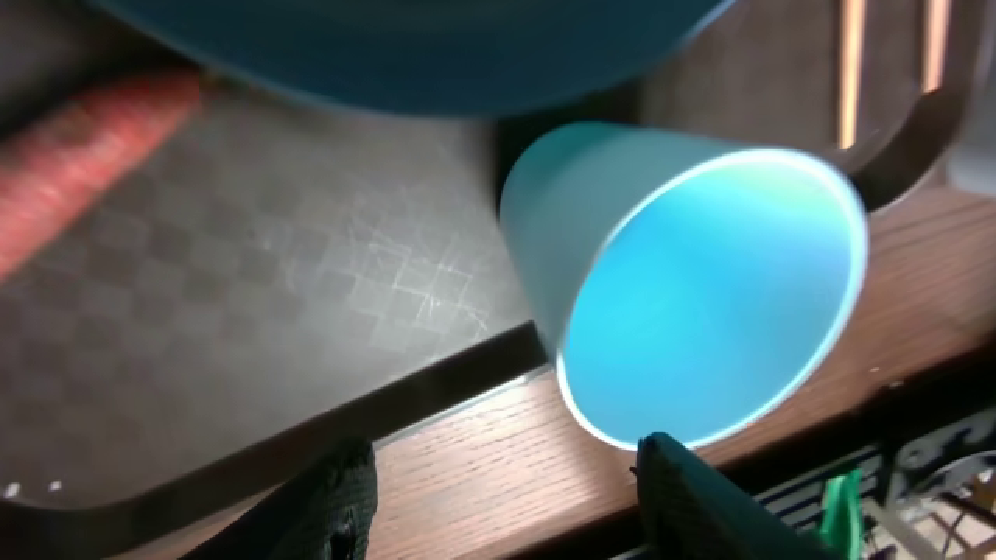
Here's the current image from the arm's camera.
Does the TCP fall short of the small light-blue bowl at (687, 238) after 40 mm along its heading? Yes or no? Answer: yes
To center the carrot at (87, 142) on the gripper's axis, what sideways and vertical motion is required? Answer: 99 mm to the left, then 49 mm up
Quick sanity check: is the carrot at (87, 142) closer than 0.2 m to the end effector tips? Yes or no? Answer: yes
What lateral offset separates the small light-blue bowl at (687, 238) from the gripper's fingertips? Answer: 61 mm to the right
